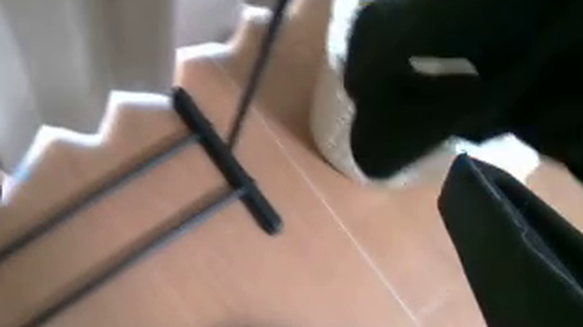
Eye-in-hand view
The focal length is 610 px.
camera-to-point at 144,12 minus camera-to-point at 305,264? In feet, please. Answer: -0.7
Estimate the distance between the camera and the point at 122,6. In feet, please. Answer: 3.6
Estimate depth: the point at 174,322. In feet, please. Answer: 4.0
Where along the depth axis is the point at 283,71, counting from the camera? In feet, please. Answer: 4.9
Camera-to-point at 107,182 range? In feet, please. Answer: 4.2
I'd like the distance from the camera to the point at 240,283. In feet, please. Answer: 4.2
